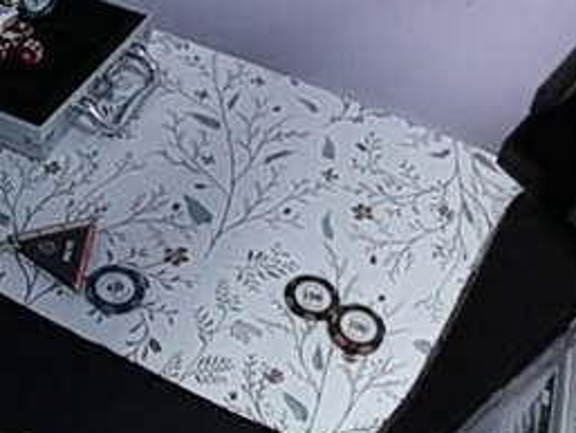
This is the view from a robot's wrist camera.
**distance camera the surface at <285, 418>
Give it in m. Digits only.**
0.471

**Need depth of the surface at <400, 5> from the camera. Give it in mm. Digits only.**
720

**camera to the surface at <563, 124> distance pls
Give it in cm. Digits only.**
13.6

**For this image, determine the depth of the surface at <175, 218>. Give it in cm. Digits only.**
56.7

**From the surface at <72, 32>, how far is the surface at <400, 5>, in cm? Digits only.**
31.6

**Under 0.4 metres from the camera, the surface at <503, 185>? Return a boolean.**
False

